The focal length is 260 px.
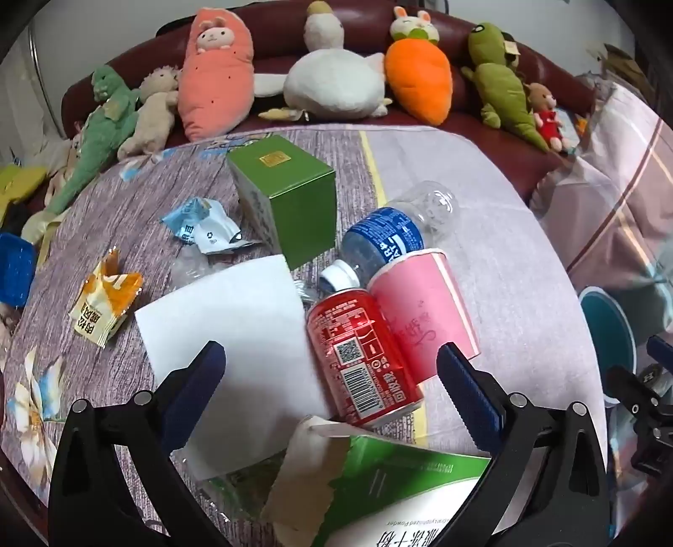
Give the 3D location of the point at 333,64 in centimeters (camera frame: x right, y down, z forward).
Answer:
(0.9, -49.3, 46.3)

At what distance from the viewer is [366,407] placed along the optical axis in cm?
13.1

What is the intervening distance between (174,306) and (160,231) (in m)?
0.19

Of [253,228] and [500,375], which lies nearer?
[500,375]

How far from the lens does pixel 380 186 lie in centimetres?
32.4

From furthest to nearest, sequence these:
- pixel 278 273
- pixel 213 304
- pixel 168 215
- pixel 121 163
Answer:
pixel 121 163, pixel 168 215, pixel 278 273, pixel 213 304

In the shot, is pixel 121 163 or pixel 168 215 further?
pixel 121 163

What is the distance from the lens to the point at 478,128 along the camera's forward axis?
0.66m

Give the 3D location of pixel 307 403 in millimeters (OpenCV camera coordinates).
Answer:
(-15, 87, 157)

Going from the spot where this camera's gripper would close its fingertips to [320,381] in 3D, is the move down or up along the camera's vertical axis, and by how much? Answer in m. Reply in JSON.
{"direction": "down", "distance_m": 0.040}

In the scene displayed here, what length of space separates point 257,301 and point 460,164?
1.268ft

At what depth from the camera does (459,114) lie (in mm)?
724

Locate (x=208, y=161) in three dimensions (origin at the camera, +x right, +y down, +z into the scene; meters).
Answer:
(-0.210, -0.195, 0.384)

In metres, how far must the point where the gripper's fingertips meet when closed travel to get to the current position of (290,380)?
0.06

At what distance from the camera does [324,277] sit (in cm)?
20.0

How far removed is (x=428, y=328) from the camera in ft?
0.51

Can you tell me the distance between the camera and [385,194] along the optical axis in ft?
1.03

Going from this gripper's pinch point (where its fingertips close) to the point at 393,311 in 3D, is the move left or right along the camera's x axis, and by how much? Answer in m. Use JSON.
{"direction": "right", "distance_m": 0.044}

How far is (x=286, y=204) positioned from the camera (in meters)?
0.18

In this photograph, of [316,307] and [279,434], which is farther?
[316,307]

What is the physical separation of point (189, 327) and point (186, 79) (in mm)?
782

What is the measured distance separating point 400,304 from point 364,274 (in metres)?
0.04

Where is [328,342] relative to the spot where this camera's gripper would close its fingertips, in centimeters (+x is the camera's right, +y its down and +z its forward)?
(0.0, 0.9, 3.1)

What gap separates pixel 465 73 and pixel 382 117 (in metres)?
0.49

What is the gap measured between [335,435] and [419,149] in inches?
17.00

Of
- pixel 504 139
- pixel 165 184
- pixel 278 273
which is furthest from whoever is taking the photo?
pixel 504 139

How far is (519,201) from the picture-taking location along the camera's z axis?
1.047ft
